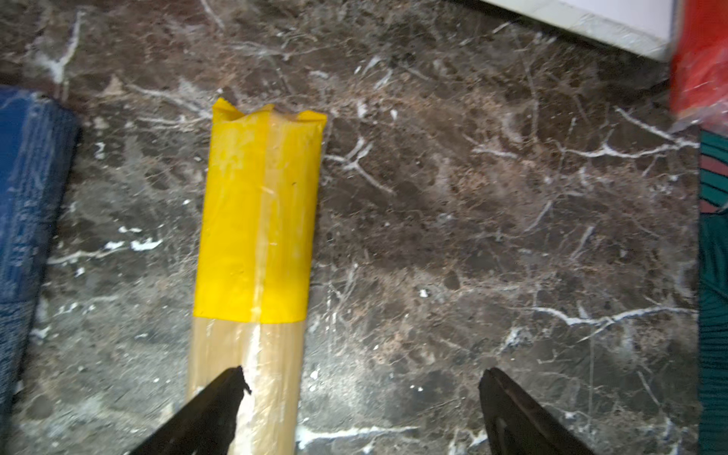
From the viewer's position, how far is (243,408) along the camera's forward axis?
180 mm

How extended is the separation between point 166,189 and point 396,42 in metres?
0.237

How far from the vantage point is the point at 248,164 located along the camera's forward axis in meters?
0.192

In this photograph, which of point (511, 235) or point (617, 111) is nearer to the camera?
point (511, 235)

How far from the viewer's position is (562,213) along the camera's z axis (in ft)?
0.850

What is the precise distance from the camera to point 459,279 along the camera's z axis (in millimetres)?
239

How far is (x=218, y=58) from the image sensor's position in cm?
21.6

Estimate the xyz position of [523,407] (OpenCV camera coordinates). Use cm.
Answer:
(4.3, 4.2, 6.7)

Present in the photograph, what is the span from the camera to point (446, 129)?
244 millimetres

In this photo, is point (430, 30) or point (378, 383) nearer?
point (378, 383)

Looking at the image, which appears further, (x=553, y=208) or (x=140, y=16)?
(x=553, y=208)

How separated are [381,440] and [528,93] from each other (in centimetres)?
34.1

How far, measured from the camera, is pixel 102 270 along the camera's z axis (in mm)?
195

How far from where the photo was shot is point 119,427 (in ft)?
0.629

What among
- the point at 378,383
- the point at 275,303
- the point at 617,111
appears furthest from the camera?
the point at 617,111

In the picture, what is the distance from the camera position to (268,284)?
0.618ft

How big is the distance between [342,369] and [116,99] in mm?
276

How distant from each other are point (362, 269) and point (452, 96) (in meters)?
0.179

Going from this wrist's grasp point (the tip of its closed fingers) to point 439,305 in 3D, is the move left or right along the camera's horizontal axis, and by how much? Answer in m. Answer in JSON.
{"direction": "right", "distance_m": 0.073}

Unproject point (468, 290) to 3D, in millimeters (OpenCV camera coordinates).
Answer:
(101, 48, 240)

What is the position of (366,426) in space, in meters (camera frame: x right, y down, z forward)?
(0.005, 0.155, 0.220)

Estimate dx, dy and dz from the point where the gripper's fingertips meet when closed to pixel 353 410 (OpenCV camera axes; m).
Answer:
(-0.006, 0.091, 0.125)

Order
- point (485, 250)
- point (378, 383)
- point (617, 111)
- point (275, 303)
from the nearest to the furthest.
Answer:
point (275, 303) → point (378, 383) → point (485, 250) → point (617, 111)

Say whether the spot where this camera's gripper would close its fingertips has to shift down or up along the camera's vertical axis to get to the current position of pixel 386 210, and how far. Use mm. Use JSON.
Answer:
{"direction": "up", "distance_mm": 71}

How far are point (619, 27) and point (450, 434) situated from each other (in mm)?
348

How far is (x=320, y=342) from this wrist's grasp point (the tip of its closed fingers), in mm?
134

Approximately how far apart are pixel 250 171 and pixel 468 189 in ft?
0.637
